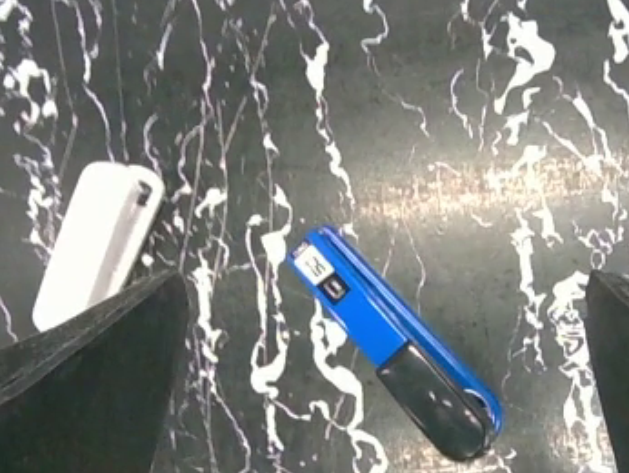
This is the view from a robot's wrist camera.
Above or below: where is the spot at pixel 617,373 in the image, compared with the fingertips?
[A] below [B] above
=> [A] below
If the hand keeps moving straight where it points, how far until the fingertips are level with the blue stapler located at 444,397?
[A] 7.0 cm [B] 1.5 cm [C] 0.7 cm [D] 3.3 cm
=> [A] 7.0 cm
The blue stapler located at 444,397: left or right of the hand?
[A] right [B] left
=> [A] right
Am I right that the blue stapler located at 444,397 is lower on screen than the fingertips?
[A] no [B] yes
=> [B] yes
